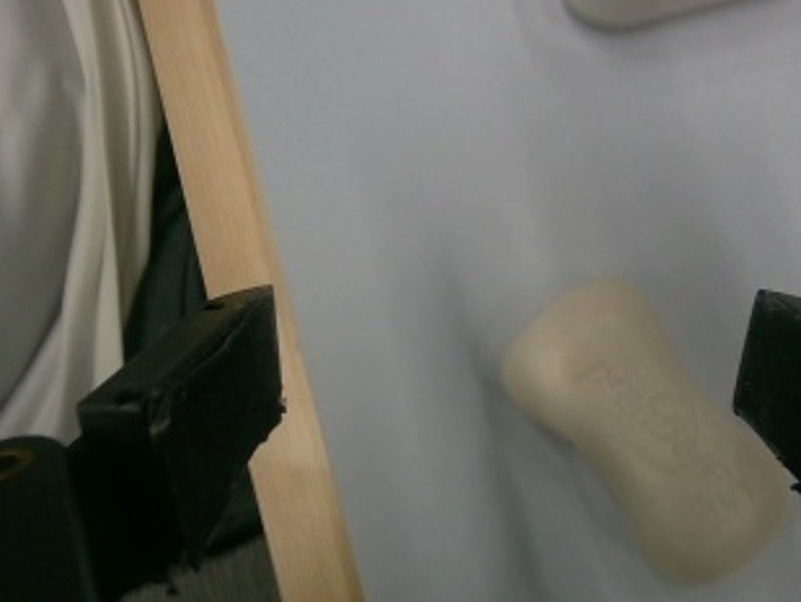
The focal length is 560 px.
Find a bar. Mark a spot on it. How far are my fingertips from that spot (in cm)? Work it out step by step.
Where the fingertips would meet: at (495, 324), depth ≈ 11.2 cm
Bar: at (647, 430), depth ≈ 15.6 cm
Forward = object depth − fingertip depth = 15.6 − 11.2 = 4.4 cm
Right of the fingertips ≈ 4.6 cm
Down from the fingertips ≈ 3.2 cm
Distance = √(forward² + right² + down²) = √(4.4² + 4.6² + 3.2²) = 7.1 cm
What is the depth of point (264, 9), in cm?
20.7
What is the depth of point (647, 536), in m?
0.16
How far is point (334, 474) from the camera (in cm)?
18.8
